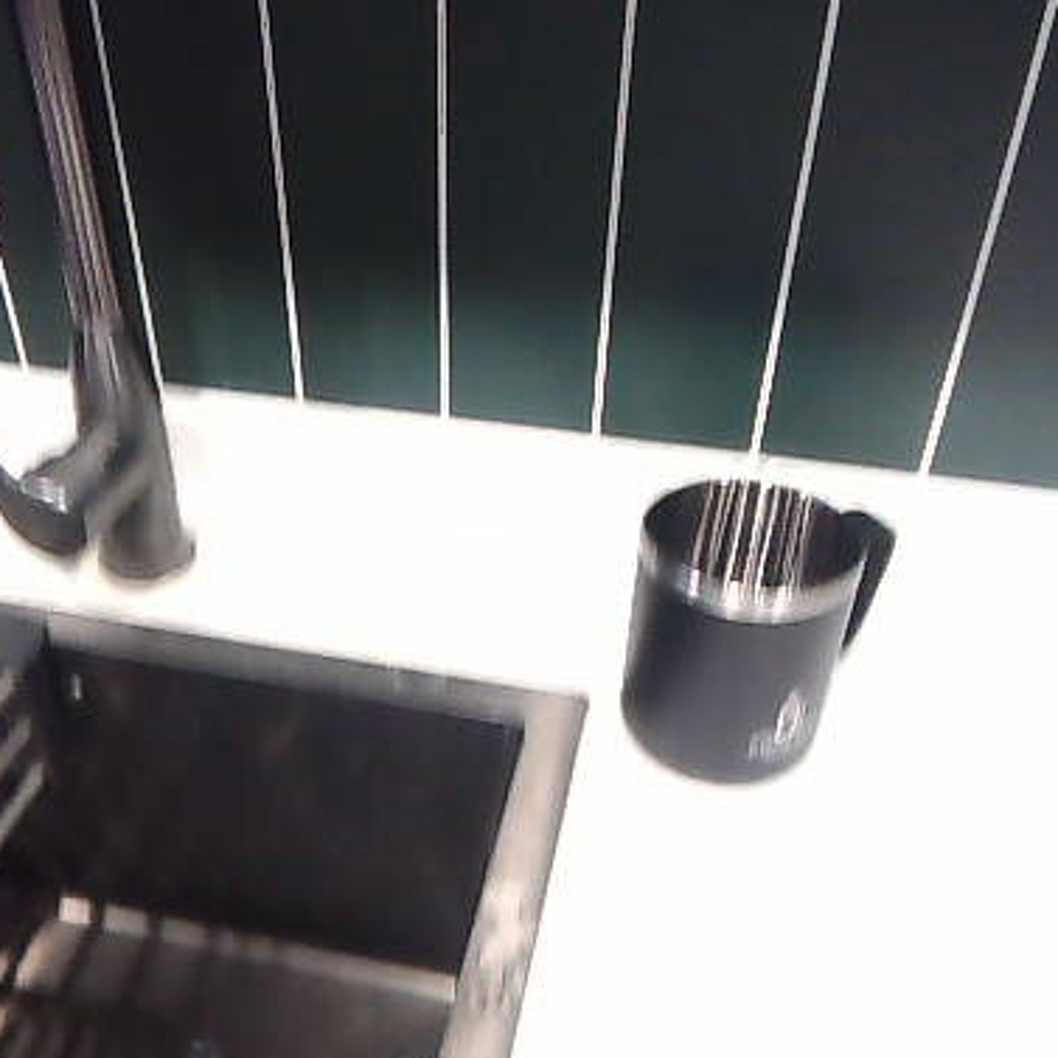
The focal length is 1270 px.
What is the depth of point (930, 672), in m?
0.582
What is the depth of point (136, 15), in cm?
55.3
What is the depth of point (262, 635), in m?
0.609
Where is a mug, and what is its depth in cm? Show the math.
Location: (764, 548)
Edges: (688, 773), (784, 486)
Size in the image = √((784 - 688)² + (773 - 486)²) = 303 px
Actual size ≈ 12.3 cm
Depth = focal length × actual size / size in the image = 1270 × 12.3 / 303 = 51.6 cm
